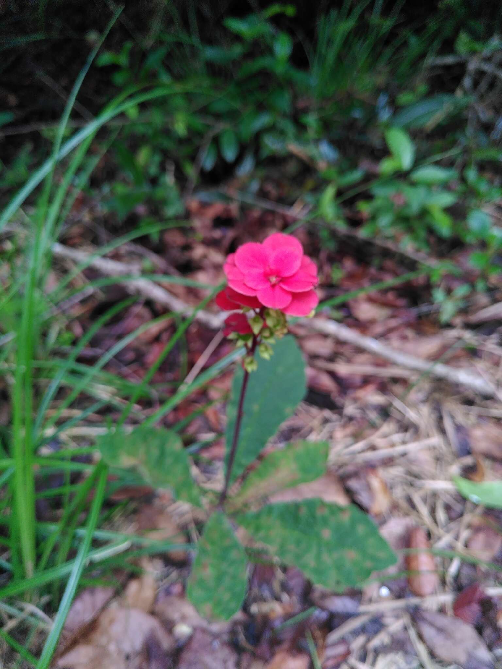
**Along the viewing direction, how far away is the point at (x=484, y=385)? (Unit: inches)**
around 14 inches

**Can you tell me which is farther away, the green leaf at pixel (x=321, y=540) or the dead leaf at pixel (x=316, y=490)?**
the dead leaf

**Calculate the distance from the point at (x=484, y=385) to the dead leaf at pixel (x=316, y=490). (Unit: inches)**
around 6 inches

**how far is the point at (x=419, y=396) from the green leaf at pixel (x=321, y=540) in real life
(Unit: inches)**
around 6 inches

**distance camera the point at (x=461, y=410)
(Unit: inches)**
around 14 inches

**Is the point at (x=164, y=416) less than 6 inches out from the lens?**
nope

